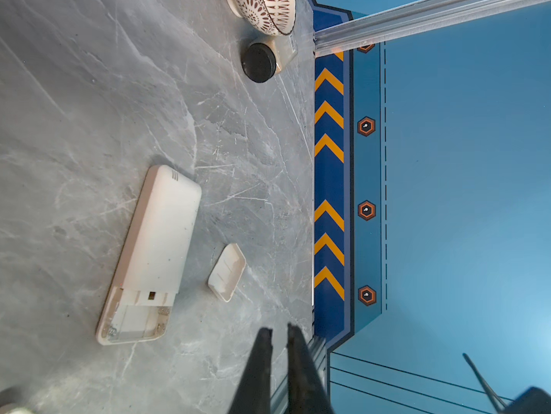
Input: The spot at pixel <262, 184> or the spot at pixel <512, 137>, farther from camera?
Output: spot at pixel <512, 137>
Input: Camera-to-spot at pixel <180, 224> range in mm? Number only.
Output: 231
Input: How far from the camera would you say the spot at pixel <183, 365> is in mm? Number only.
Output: 263
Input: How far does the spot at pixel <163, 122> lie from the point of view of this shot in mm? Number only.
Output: 232
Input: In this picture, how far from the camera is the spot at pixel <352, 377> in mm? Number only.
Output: 679
